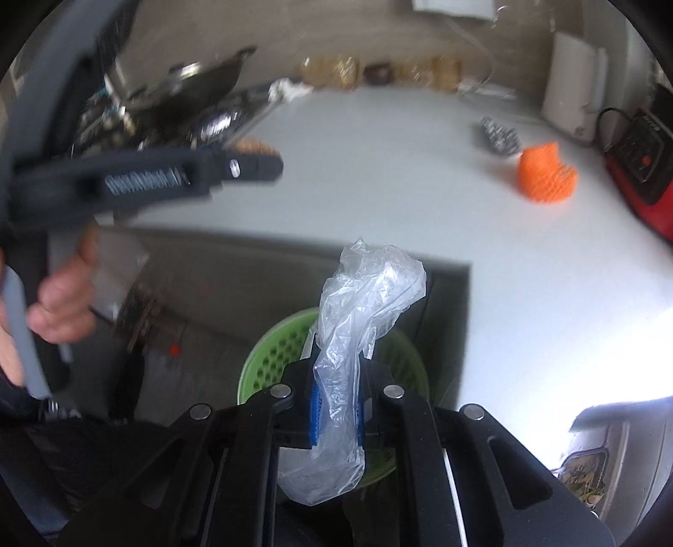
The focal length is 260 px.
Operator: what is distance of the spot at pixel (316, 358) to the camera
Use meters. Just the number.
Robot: 0.098
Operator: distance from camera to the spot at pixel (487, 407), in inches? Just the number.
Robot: 5.8
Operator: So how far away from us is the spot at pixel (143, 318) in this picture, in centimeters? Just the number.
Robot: 103.8
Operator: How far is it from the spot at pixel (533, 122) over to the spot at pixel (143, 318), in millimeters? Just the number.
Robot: 1649
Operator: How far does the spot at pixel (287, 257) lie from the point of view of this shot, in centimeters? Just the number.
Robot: 31.7
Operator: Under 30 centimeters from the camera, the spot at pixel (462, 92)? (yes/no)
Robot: No
